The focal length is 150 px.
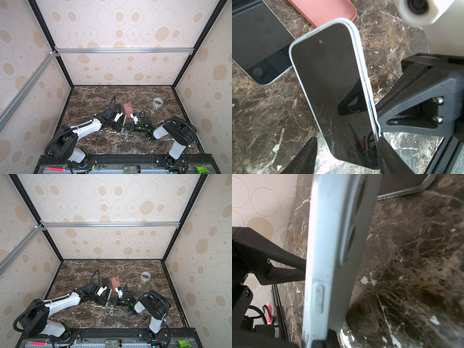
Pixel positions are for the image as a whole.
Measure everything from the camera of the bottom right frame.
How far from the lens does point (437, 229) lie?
0.11m

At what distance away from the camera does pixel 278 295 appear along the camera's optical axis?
0.49 metres

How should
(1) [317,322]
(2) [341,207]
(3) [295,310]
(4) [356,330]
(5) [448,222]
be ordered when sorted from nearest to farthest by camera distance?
(2) [341,207]
(1) [317,322]
(5) [448,222]
(4) [356,330]
(3) [295,310]

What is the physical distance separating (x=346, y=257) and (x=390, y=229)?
0.08 metres

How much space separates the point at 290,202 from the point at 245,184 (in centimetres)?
17.3

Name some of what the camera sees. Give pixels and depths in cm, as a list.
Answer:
- pale grey-blue phone case (334, 239): 6.1 cm

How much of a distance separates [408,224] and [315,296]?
0.09m

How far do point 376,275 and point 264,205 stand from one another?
58.0 cm

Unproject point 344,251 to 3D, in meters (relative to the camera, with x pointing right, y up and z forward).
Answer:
(-0.002, 0.004, 0.068)

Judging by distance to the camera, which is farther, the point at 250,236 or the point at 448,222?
the point at 250,236

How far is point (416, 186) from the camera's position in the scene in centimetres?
11.4

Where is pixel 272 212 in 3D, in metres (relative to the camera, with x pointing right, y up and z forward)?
(-0.315, 0.189, 0.559)

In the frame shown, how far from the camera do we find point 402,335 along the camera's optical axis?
0.12 metres

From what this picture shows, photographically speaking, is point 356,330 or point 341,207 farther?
point 356,330

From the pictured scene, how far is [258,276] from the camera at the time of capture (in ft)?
0.49

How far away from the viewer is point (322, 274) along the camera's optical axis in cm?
6.8

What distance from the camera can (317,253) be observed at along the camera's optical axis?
0.06 meters

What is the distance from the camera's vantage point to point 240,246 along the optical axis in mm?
119
